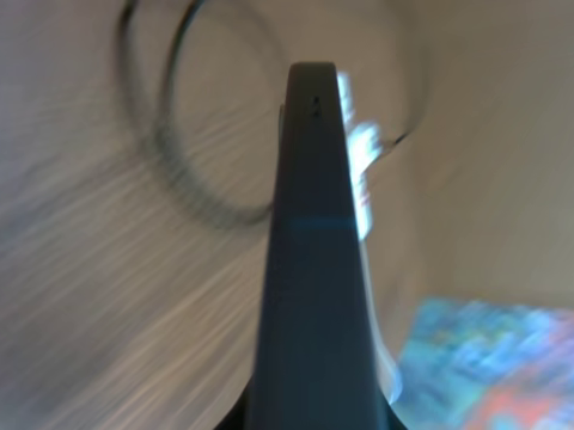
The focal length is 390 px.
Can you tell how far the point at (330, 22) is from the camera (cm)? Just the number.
48.9

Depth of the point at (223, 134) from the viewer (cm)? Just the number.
32.2

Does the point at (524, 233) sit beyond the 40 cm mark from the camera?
Yes

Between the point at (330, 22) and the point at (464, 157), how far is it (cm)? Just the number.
43.9

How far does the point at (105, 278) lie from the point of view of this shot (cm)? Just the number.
23.8

